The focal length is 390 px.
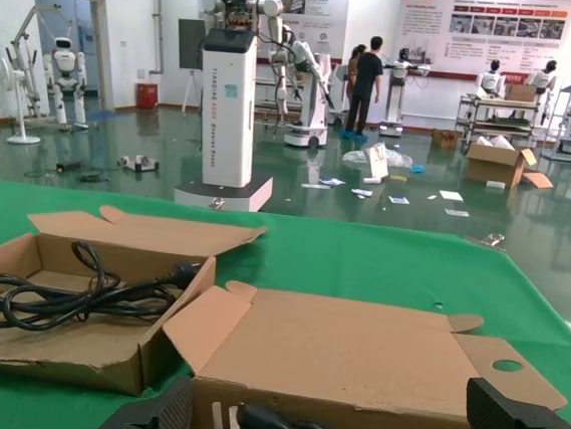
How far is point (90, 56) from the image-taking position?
6.171m

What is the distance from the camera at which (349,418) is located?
294mm

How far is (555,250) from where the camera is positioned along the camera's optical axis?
9.089 feet

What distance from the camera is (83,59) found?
5522 mm

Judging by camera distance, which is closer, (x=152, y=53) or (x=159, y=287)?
(x=159, y=287)

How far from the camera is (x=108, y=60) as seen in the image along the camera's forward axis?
6.086 metres

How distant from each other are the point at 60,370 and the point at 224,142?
7.677 feet

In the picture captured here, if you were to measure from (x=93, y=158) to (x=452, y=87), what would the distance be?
216.04 inches

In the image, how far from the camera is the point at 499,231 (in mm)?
3044

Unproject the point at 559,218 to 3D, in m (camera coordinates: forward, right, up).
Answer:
(3.474, 2.505, -0.036)

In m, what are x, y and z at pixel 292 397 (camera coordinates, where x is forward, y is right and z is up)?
(0.289, 0.005, -0.136)

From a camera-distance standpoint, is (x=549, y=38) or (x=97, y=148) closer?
(x=97, y=148)

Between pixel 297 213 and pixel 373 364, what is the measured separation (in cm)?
277.8

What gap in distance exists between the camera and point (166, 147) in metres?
5.068

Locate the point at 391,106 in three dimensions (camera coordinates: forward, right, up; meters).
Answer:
(6.656, 1.813, 1.825)

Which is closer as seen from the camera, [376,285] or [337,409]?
[337,409]

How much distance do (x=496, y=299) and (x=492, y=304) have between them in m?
0.019

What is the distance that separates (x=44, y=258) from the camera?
20.54 inches

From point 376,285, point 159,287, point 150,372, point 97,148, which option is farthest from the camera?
point 97,148

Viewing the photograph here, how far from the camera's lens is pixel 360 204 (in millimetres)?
3462

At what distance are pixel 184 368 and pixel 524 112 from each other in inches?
263.91

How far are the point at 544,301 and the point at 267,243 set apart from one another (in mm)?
426

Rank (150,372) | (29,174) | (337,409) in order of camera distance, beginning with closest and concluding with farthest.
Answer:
(337,409) → (150,372) → (29,174)
